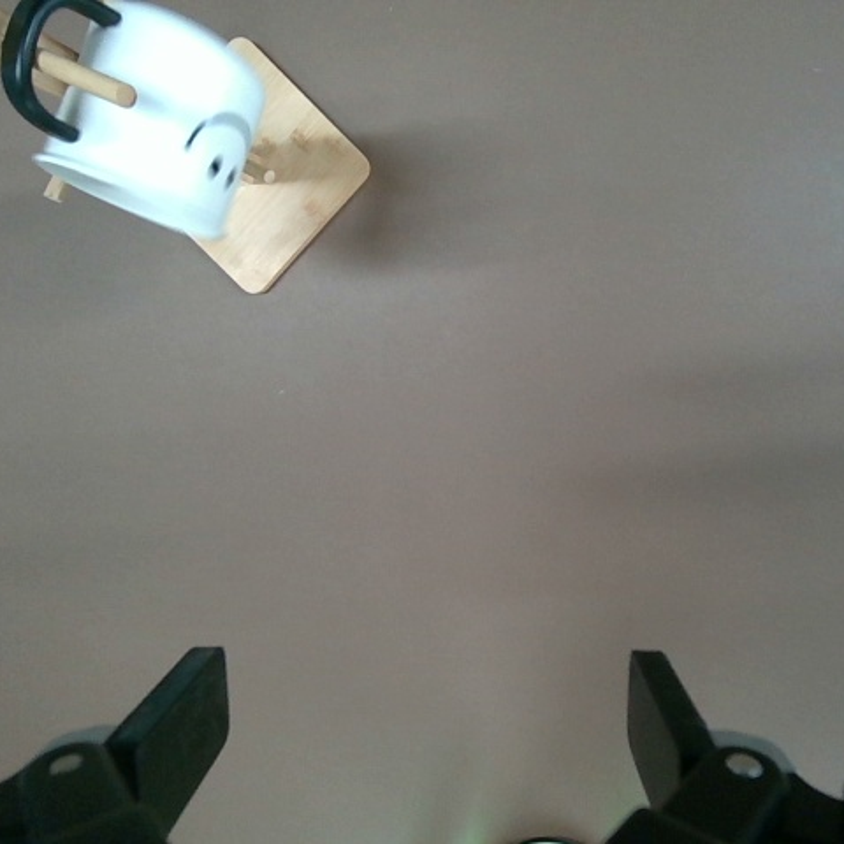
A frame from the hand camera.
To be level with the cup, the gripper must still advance 7.0 inches.
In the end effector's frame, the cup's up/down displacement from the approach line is 7.0 inches up.
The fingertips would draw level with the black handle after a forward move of 5.7 inches.
